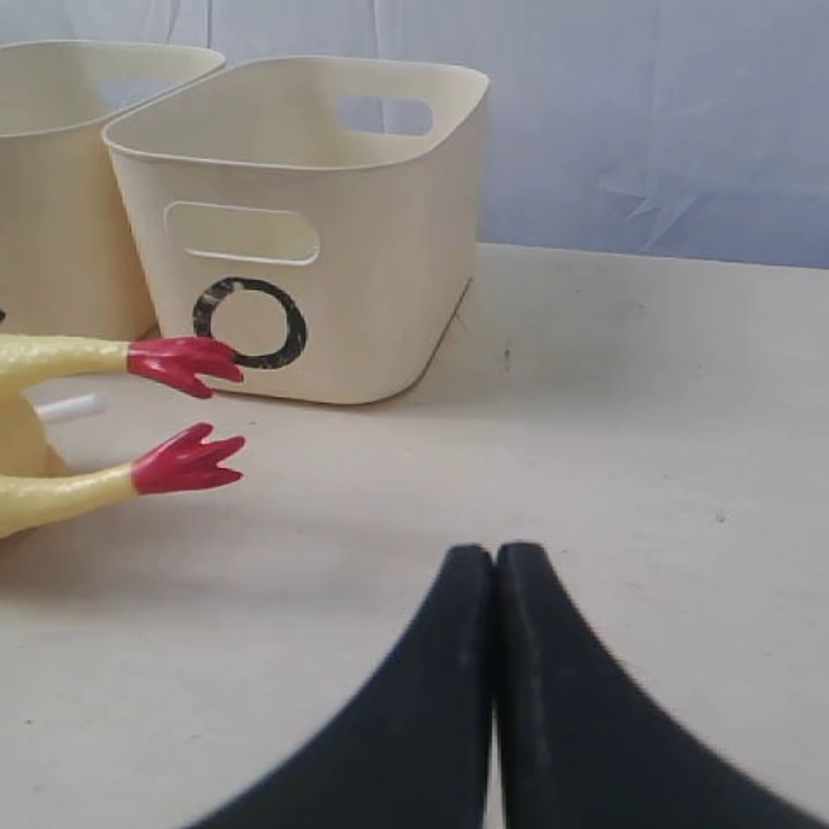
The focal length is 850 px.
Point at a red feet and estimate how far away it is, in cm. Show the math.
Position in the image: (180, 465)
Endpoints: (134, 463), (233, 453)
Apparent span = √((233 − 134)² + (463 − 453)²) = 100 px
Actual span ≈ 3.8 cm
Distance from the camera = focal length × actual span / apparent span = 850 × 3.8 / 100 = 32.3 cm
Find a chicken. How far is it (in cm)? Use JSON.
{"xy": [7, 482], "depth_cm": 34.1}
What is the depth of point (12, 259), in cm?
46.9
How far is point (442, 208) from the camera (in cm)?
46.3
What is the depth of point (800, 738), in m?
0.311
